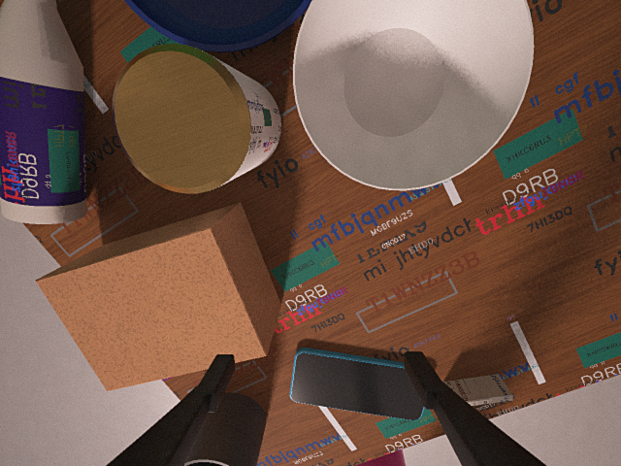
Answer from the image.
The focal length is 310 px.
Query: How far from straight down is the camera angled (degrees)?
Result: 19
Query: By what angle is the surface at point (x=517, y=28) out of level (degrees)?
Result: 69
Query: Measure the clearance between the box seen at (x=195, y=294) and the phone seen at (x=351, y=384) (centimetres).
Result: 5.4
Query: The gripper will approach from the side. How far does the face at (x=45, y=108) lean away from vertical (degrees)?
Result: 42
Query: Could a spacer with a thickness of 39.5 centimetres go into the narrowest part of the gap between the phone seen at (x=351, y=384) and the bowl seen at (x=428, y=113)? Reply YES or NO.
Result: NO
